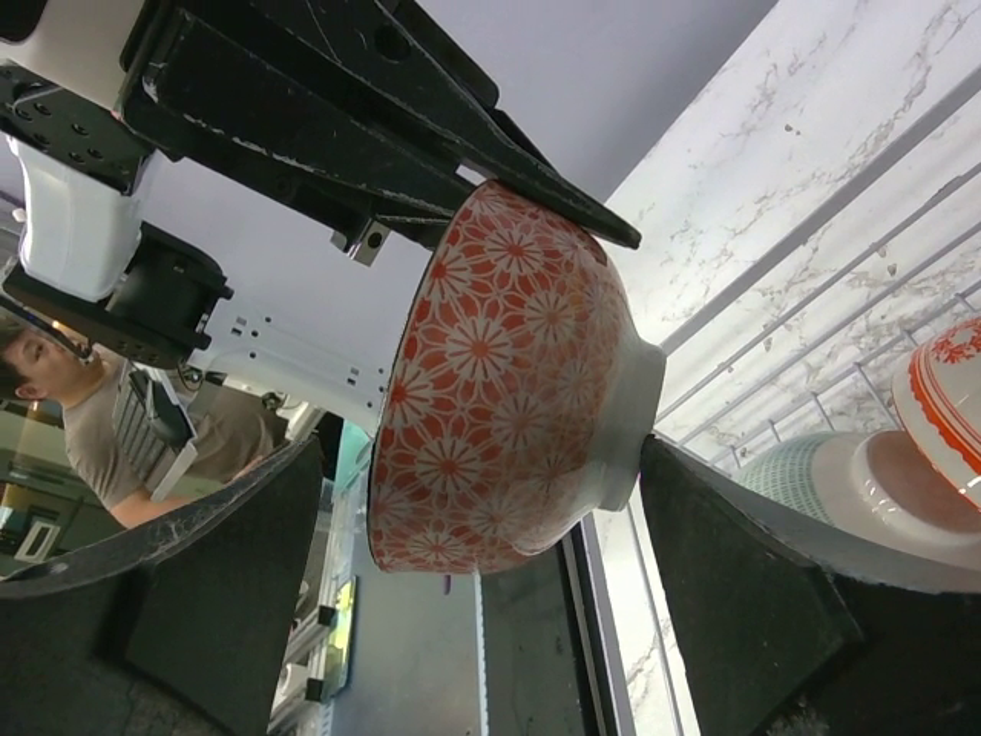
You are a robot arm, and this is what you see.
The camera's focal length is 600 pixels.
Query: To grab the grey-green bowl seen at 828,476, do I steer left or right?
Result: For the grey-green bowl seen at 828,476, it's right.
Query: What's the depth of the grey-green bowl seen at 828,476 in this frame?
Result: About 23.4cm.
